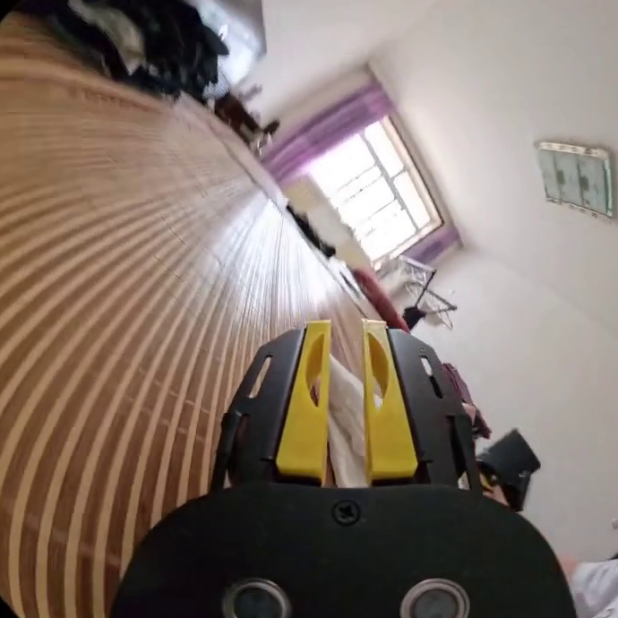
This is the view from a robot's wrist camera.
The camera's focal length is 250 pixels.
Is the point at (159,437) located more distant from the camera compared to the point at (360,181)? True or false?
False
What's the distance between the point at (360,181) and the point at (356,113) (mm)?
1627 millimetres
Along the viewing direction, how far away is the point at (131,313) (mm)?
211 millimetres
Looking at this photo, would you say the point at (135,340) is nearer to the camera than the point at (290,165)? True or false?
True
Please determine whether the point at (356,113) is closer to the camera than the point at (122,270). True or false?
False
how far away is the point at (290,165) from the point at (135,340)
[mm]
5874 millimetres
